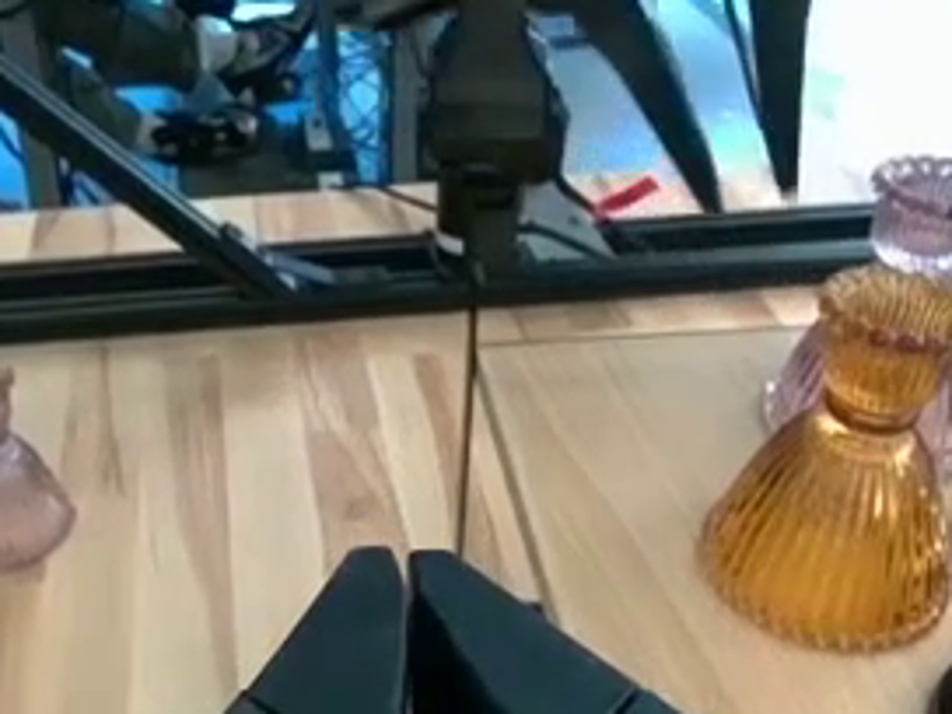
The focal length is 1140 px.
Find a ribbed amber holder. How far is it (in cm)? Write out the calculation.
Location: (824, 526)
Opposite edges: (813, 646), (862, 268)
Span in pixels = √((862 − 813)² + (646 − 268)²) = 381 px
Physical span ≈ 10.3 cm
Depth = focal length × physical span / span in pixels = 1140 × 10.3 / 381 = 30.8 cm
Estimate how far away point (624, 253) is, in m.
0.754
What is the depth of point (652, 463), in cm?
37.6
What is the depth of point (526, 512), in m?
0.360
